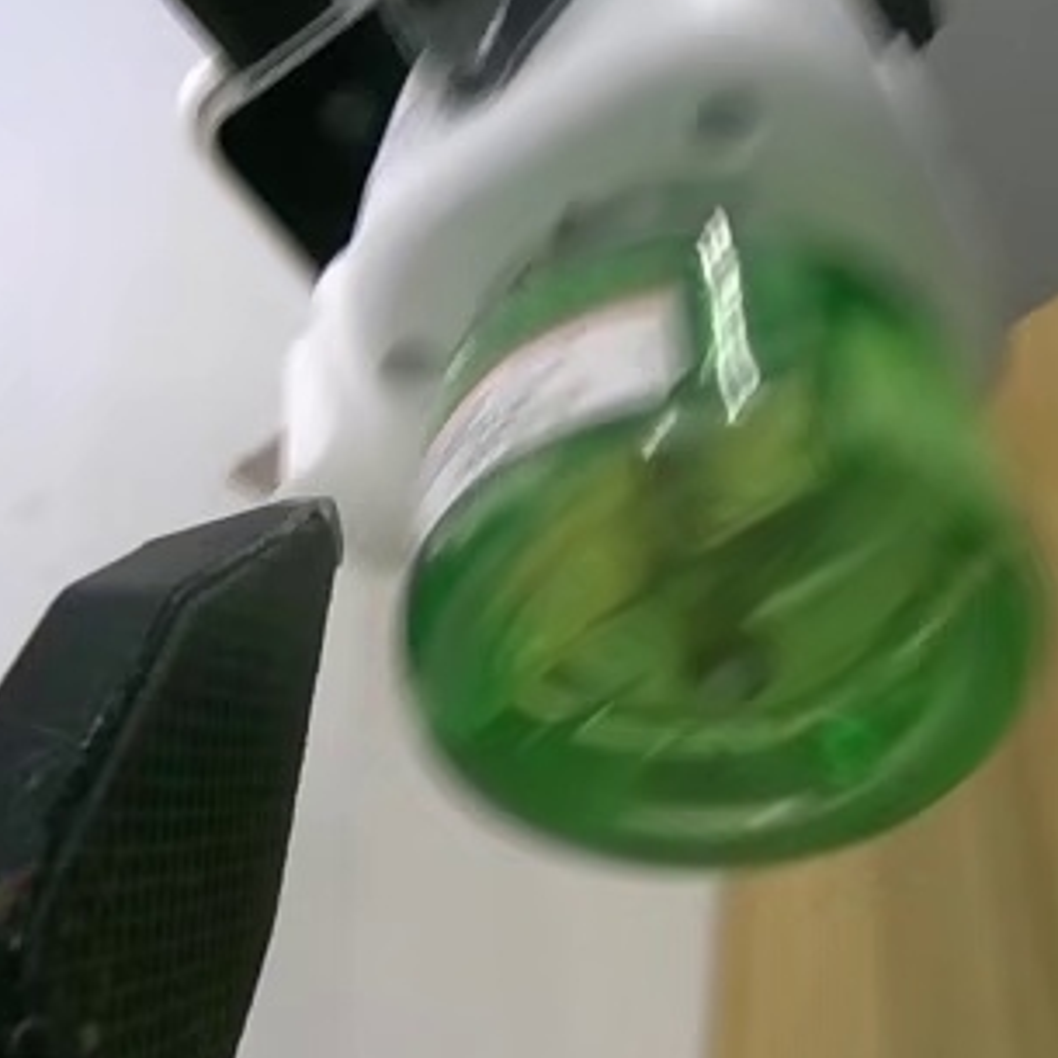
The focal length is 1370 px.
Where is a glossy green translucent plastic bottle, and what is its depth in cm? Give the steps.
Position in the image: (723, 605)
Opposite edges: (622, 240), (785, 854)
Span in the image = sqrt((785 - 622)^2 + (854 - 240)^2) = 635 px
Actual span ≈ 5.1 cm
Depth = focal length * actual span / span in the image = 1370 * 5.1 / 635 = 11.0 cm
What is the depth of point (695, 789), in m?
0.11
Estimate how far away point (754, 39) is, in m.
0.11
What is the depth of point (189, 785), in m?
0.07
